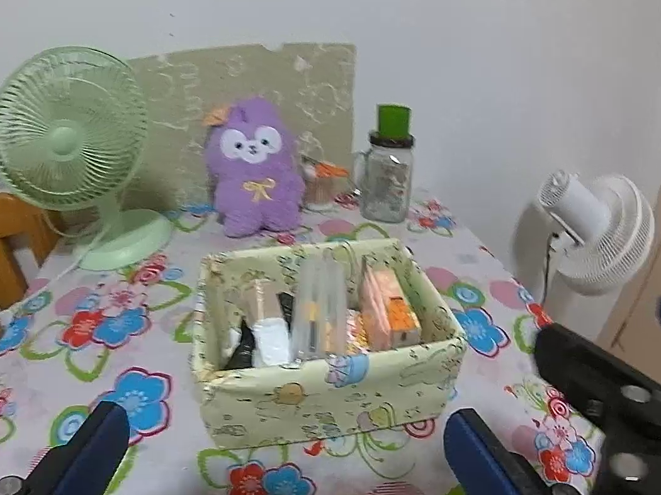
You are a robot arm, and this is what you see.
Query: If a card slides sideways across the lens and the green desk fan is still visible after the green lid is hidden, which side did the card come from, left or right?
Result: right
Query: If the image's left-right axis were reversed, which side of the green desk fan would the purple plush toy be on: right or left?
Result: left
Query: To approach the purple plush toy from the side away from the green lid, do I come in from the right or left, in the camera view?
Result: left
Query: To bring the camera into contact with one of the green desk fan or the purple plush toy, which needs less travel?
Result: the green desk fan
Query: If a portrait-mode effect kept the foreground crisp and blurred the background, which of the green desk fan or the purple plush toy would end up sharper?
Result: the green desk fan
